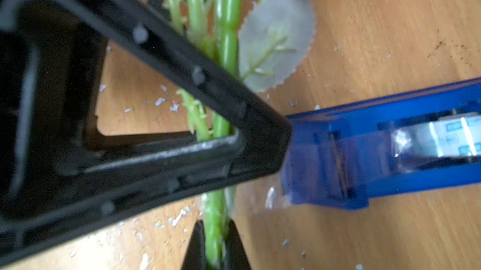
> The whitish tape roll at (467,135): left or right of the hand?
Right.
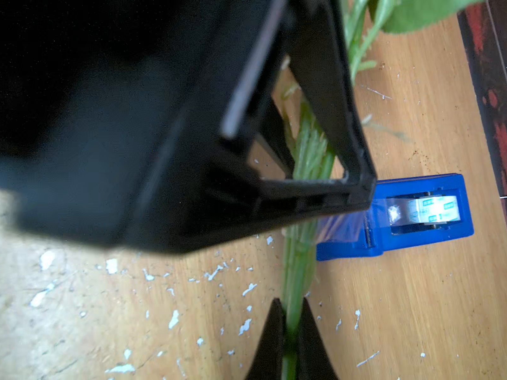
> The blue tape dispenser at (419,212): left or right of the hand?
Right.
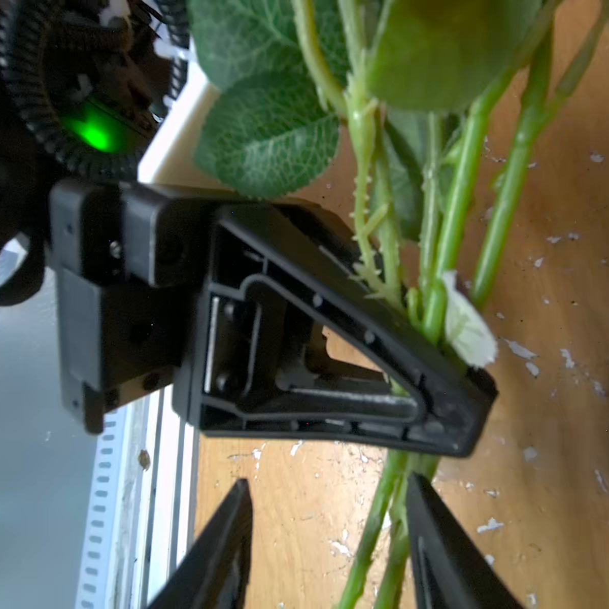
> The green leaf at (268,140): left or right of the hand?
Left.
